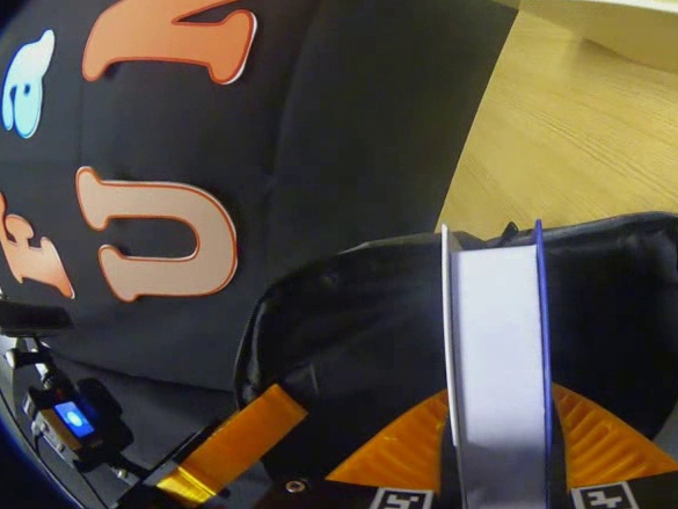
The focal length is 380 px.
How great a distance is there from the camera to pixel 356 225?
26.87 inches

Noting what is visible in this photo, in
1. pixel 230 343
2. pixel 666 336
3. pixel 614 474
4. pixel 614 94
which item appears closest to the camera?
pixel 614 474

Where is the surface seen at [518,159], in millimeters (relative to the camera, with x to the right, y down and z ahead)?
(229, -145, 429)

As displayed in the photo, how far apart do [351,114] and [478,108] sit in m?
0.223

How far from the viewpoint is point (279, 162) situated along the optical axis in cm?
57.6

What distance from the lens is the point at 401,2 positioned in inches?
16.38

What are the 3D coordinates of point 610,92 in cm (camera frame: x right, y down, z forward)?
(25.0, -18.9, 25.8)

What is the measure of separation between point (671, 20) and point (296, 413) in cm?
30.8

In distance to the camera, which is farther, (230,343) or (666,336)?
(230,343)

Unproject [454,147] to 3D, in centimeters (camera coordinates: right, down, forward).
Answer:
(19.8, -21.9, 61.5)

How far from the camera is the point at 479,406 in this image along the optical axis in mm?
110

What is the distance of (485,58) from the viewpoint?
0.495m

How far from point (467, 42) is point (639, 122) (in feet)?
1.176

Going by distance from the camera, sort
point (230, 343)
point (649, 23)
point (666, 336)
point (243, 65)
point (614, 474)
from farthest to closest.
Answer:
point (230, 343) → point (243, 65) → point (666, 336) → point (649, 23) → point (614, 474)

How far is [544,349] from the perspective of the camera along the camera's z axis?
106 mm

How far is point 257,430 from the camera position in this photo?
0.544 ft

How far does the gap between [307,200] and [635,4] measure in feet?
1.848

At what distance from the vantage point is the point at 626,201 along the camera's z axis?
24.5cm

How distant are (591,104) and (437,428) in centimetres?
37.6

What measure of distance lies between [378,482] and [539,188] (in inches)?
16.03

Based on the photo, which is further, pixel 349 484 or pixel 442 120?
pixel 442 120

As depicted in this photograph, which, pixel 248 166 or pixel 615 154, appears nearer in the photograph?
pixel 615 154

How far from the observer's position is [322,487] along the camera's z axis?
0.077 metres
